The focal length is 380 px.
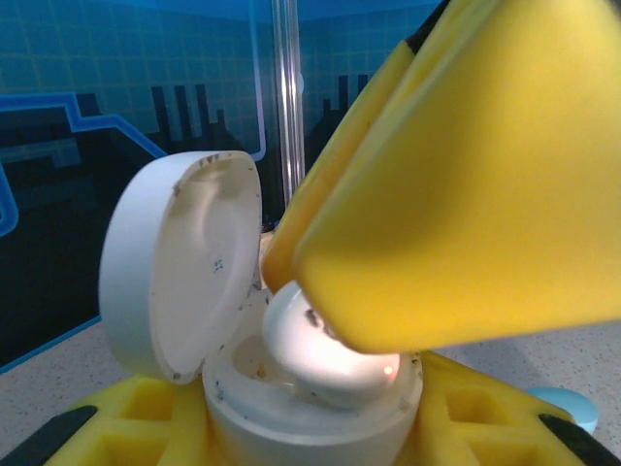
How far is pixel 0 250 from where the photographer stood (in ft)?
1.45

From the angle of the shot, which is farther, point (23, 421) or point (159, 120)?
point (159, 120)

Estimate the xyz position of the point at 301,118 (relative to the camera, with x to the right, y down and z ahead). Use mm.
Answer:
(-20, -249, 830)

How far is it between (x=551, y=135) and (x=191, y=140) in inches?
26.49

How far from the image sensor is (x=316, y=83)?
788 millimetres

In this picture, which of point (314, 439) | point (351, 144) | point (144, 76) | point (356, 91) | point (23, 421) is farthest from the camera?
point (356, 91)

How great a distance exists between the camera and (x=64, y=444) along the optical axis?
0.05 meters

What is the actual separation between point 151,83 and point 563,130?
2.088ft

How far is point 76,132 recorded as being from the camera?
49.0cm

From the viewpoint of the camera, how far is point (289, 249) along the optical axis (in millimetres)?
65

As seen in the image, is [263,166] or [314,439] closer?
[314,439]

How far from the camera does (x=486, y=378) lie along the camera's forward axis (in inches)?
2.73

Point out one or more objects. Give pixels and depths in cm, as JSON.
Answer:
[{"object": "white pebble-shaped charging case", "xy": [292, 432], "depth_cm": 5.3}]

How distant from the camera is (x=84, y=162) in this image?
505 mm

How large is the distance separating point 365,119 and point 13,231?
1.716 feet

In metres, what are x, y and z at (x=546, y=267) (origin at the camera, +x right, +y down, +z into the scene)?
(0.022, 0.003, 0.034)

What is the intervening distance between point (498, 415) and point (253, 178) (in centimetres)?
7.1

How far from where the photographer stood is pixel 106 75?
0.51 meters
